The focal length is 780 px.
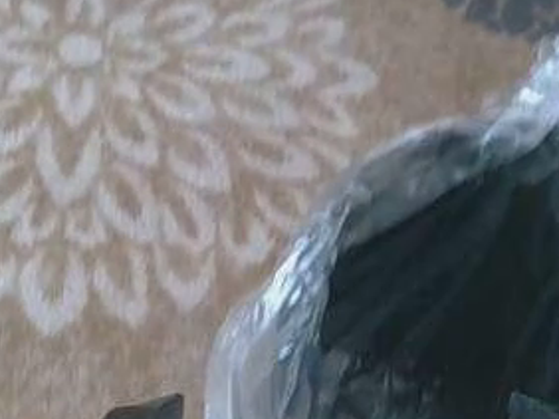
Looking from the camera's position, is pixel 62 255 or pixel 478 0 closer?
pixel 62 255

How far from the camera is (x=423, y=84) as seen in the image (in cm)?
64.5

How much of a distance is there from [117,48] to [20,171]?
129mm

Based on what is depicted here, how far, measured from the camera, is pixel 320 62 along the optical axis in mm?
635

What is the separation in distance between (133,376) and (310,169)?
20.1 centimetres

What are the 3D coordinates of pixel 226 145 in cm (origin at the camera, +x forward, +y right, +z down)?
(57.5, -3.8, -4.6)

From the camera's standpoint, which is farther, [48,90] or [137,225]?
[48,90]

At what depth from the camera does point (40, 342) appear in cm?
47.5

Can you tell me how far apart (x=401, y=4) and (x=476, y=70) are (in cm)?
8.9

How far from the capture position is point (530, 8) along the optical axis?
72.2 cm

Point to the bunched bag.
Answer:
(544, 173)

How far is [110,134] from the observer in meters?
0.56

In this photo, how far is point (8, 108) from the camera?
554 mm

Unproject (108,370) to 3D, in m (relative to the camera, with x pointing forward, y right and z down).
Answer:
(0.474, -0.104, 0.098)

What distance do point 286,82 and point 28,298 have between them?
0.26 metres

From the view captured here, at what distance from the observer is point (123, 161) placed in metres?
0.55

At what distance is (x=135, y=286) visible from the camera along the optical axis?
0.51 meters
